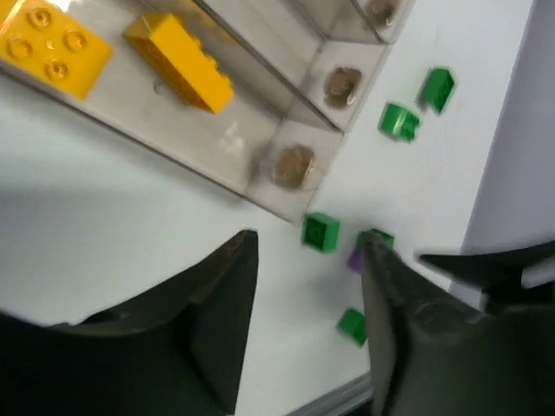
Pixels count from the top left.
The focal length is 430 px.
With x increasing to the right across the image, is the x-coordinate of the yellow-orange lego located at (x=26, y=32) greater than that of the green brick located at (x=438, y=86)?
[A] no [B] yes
A
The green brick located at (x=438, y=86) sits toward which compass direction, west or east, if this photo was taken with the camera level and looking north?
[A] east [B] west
A
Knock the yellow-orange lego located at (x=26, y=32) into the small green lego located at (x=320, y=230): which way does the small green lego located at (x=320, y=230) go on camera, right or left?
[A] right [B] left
A
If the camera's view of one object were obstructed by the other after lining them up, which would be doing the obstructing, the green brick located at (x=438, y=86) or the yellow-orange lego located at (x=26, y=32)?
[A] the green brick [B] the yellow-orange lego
B
